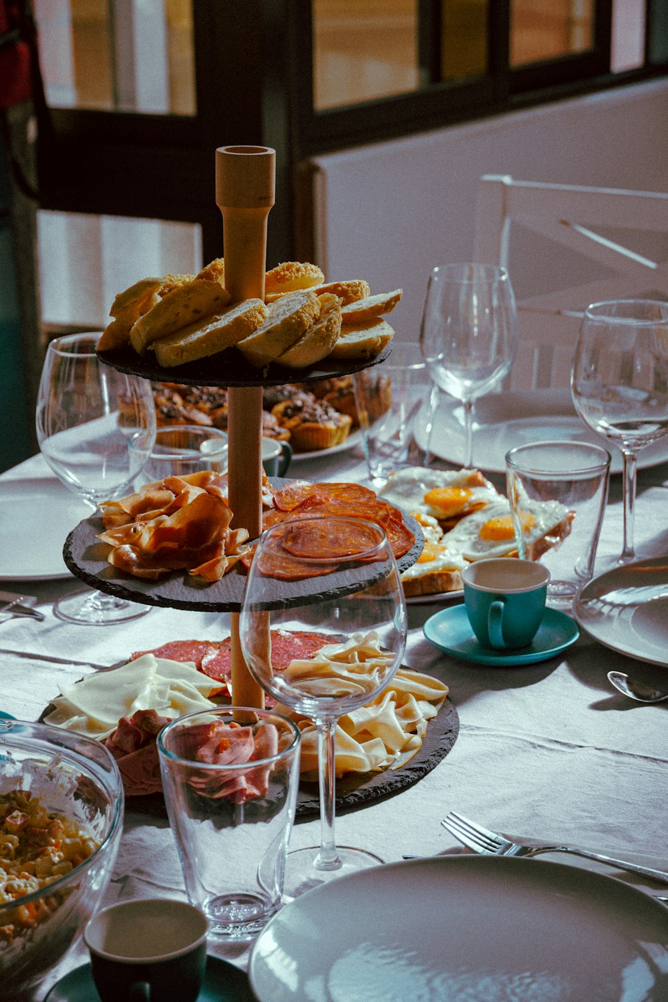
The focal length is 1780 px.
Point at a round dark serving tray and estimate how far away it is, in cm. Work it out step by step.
Position in the image: (202, 589)
Edge pixels: (69, 568), (411, 565)
Apparent size = √((411 - 69)² + (568 - 565)²) = 342 px
True size ≈ 21.7 cm
Distance from the camera = focal length × true size / apparent size = 1780 × 21.7 / 342 = 112.9 cm
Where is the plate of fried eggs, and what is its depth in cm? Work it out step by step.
Position in the image: (463, 525)
Edge pixels: (385, 499), (569, 523)
Apparent size = √((569 - 385)² + (523 - 499)²) = 186 px
True size ≈ 16.6 cm
Distance from the camera = focal length × true size / apparent size = 1780 × 16.6 / 186 = 158.9 cm
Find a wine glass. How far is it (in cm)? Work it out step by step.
Position in the image: (324, 648)
Edge pixels: (320, 883), (324, 519)
Apparent size = √((324 - 320)² + (883 - 519)²) = 364 px
True size ≈ 21.7 cm
Distance from the camera = focal length × true size / apparent size = 1780 × 21.7 / 364 = 106.1 cm
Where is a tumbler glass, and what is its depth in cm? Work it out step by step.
Position in the image: (232, 811)
Edge pixels: (226, 707), (238, 941)
Apparent size = √((238 - 226)² + (941 - 707)²) = 234 px
True size ≈ 13.8 cm
Distance from the camera = focal length × true size / apparent size = 1780 × 13.8 / 234 = 105.0 cm
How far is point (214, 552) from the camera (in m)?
1.164
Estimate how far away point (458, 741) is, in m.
1.262
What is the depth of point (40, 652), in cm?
140.7
